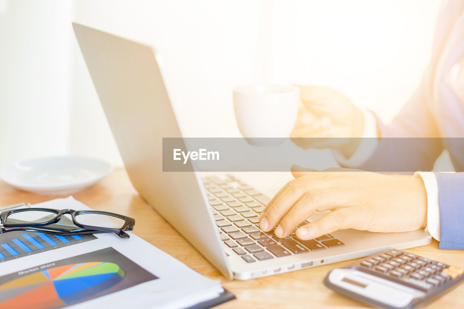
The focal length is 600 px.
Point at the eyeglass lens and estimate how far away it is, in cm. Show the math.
Location: (30, 216)
Opposite edges: (6, 218), (56, 215)
Size in pixels = sqrt((56 - 6)^2 + (218 - 215)^2) = 50 px
Real size: about 5.6 cm
Depth = focal length * real size / size in pixels = 600 * 5.6 / 50 = 67.2 cm
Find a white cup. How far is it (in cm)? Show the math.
Location: (266, 112)
Opposite edges: (236, 117), (298, 105)
Size in pixels = sqrt((298 - 236)^2 + (117 - 105)^2) = 63 px
Real size: about 7.5 cm
Depth = focal length * real size / size in pixels = 600 * 7.5 / 63 = 71.4 cm
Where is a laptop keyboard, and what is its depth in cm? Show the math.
Location: (246, 226)
Opposite edges: (203, 183), (332, 247)
Size in pixels = sqrt((332 - 203)^2 + (247 - 183)^2) = 144 px
Real size: about 15.8 cm
Depth = focal length * real size / size in pixels = 600 * 15.8 / 144 = 65.8 cm
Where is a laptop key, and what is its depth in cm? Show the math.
Location: (311, 244)
Opposite edges: (298, 240), (324, 248)
Size in pixels = sqrt((324 - 298)^2 + (248 - 240)^2) = 27 px
Real size: about 2.8 cm
Depth = focal length * real size / size in pixels = 600 * 2.8 / 27 = 62.2 cm
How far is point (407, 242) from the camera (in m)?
0.631
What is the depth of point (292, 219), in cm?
62.2
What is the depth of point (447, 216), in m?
0.647
